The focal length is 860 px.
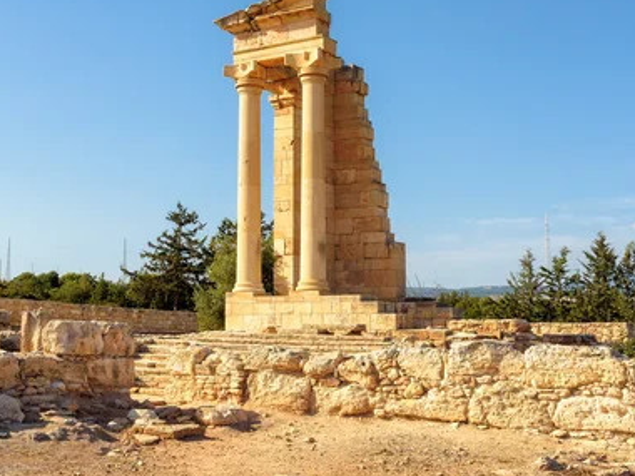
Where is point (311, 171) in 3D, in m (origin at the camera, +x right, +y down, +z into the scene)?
(-0.14, -1.55, 20.01)

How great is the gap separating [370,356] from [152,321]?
63.1 ft

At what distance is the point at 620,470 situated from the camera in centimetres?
730

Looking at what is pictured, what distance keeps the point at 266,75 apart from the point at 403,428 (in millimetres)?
14017

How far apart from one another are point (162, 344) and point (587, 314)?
13.1 meters

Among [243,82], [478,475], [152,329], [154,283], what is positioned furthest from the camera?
[154,283]

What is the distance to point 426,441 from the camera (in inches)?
328

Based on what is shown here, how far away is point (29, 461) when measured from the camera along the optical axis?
22.9 ft

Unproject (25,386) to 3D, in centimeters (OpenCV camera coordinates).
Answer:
(-317, 162, 928)

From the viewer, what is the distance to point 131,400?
10166 millimetres

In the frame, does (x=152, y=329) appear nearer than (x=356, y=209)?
No

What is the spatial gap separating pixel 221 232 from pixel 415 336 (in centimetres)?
1963

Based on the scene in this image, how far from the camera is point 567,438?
328 inches

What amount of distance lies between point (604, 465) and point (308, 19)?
48.2 ft

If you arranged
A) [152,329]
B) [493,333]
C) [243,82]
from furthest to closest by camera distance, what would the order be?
[152,329], [243,82], [493,333]

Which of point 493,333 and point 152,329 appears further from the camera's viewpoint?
point 152,329

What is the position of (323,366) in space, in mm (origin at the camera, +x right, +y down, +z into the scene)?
(60, 1440, 9796)

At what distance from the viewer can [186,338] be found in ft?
57.6

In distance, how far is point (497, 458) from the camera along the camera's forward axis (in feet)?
25.5

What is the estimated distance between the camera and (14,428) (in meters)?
8.02

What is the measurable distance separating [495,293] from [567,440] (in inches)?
1081

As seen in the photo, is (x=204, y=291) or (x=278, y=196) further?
(x=204, y=291)

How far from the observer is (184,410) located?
940cm
